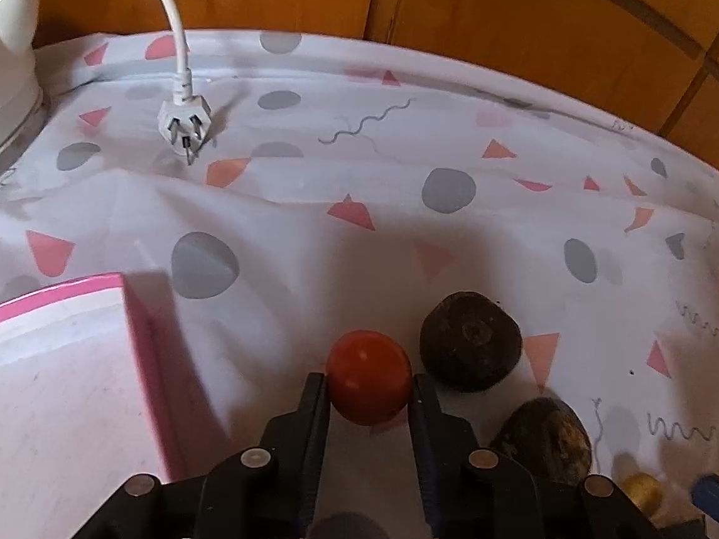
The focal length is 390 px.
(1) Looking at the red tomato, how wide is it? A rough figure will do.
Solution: about 25 millimetres
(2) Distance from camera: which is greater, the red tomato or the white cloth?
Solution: the white cloth
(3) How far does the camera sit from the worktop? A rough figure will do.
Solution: about 261 millimetres
